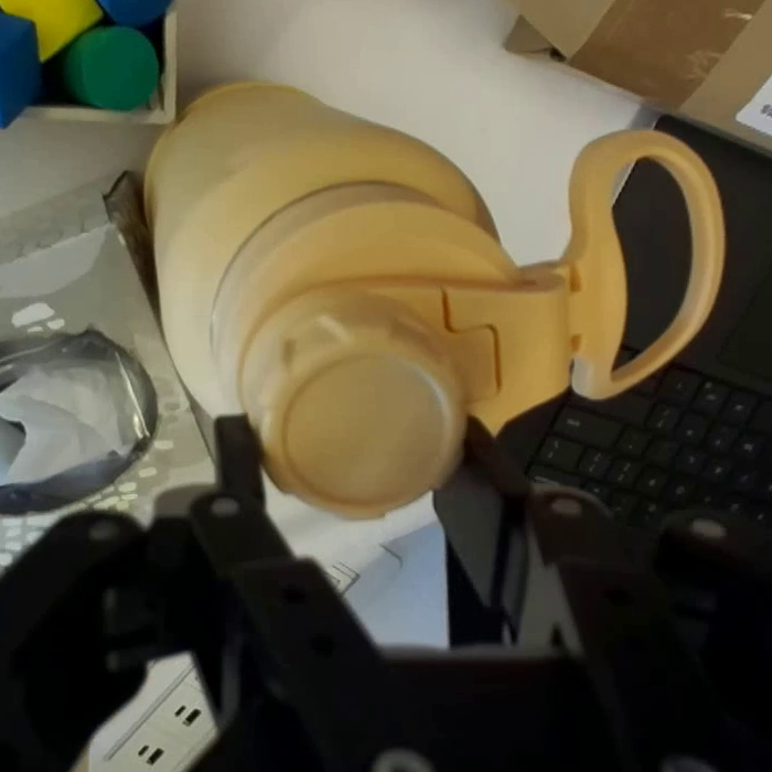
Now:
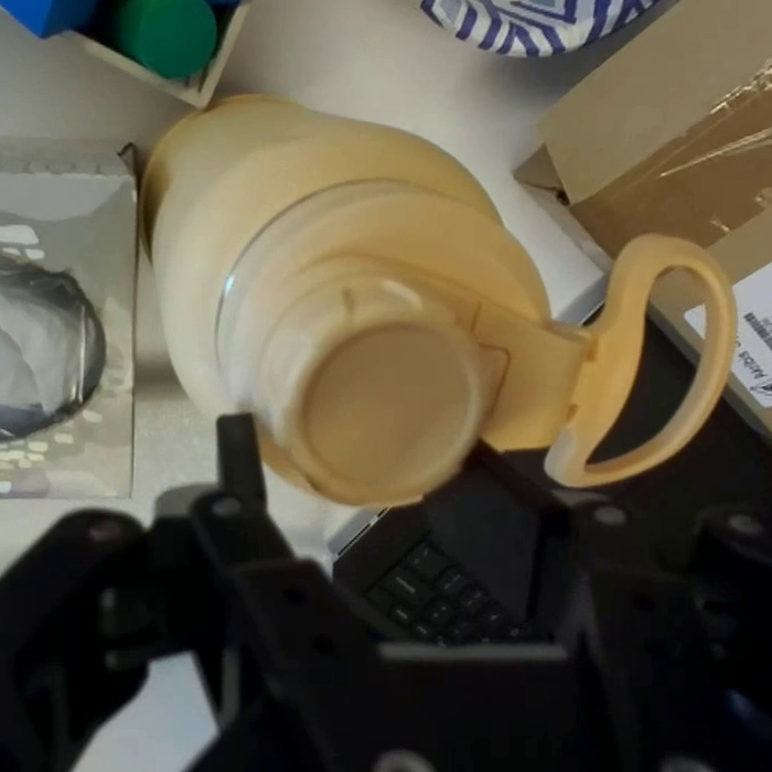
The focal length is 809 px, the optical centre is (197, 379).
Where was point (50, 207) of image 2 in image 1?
[52, 279]
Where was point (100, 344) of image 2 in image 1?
[145, 379]
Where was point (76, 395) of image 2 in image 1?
[142, 431]
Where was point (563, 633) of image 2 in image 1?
on the gripper
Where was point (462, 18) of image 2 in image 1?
out of view
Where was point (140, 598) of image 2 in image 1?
on the gripper
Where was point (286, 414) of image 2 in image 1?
[269, 425]
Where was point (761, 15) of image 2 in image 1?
out of view
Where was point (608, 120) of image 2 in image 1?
out of view
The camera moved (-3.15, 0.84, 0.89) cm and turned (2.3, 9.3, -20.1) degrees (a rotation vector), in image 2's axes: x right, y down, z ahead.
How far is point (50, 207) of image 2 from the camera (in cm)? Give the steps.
Same point in image 1: (52, 279)
Lens distortion: small
With the camera's turn undone = (52, 279) rotated by (-2.3, -9.3, 20.1) degrees = (-45, 239)
Parallax in x = -45 − 50 = -95 px
Pixels from centre = -45 − 197 = -242 px
Depth = (focal length × move right − pixels from centre × move ahead) ÷ parallax = (809 × (-3.15) − (-242) × 0.89) ÷ (-95) = (-2548.35 − (-215.38)) ÷ (-95) = -2332.97 ÷ (-95) = 24.6 cm
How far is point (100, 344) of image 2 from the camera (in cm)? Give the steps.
Same point in image 1: (145, 379)
Lens distortion: small
With the camera's turn undone = (145, 379) rotated by (-2.3, -9.3, 20.1) degrees = (11, 370)
Parallax in x = 11 − 100 = -89 px
Pixels from centre = 11 − 197 = -186 px
Depth = (focal length × move right − pixels from centre × move ahead) ÷ parallax = (809 × (-3.15) − (-186) × 0.89) ÷ (-89) = (-2548.35 − (-165.54)) ÷ (-89) = -2382.81 ÷ (-89) = 26.8 cm
